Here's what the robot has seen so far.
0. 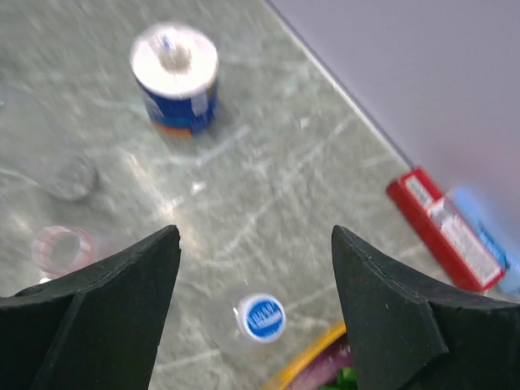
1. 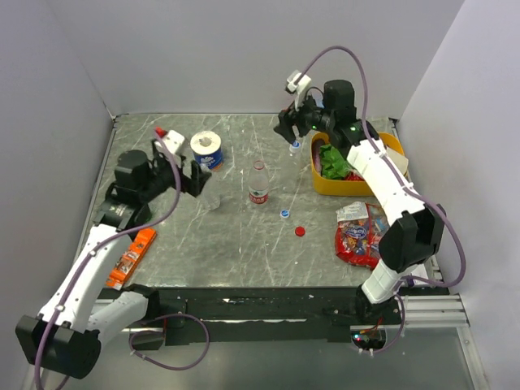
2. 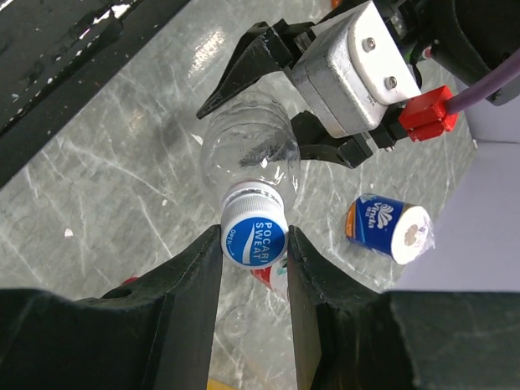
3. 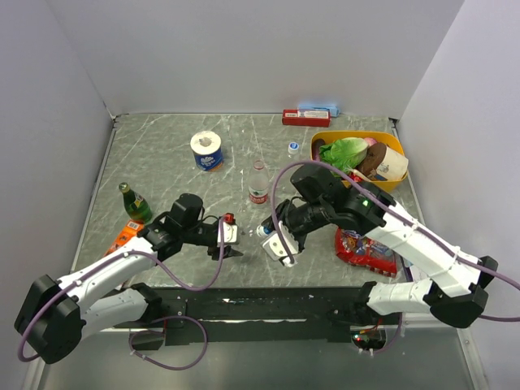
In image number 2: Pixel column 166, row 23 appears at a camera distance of 36.2 cm.
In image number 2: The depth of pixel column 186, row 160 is 40.7 cm.
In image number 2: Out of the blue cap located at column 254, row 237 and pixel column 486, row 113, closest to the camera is the blue cap located at column 254, row 237.
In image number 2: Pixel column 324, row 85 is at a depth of 13.9 cm.
